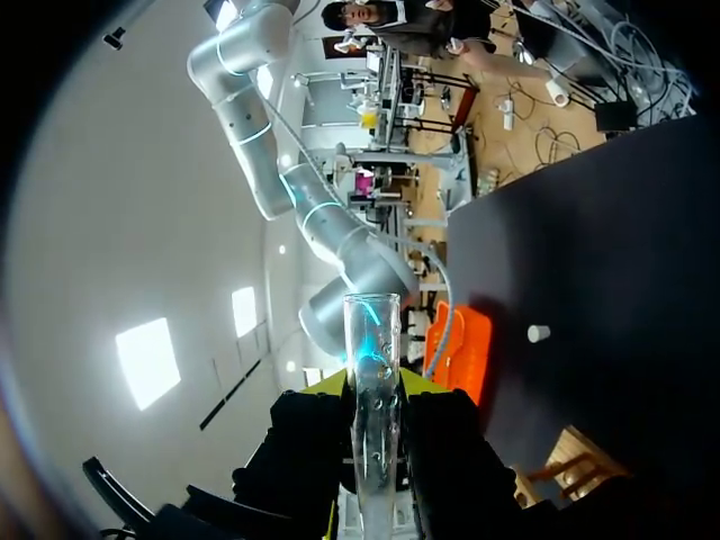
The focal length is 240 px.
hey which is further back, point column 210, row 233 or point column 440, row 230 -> Point column 440, row 230 is the farther one.
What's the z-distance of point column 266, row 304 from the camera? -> Around 12.1 feet.
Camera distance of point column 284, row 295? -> 14.7 feet.
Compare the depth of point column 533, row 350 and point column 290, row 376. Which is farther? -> My answer is point column 290, row 376.
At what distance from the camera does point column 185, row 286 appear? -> 5.6 feet.
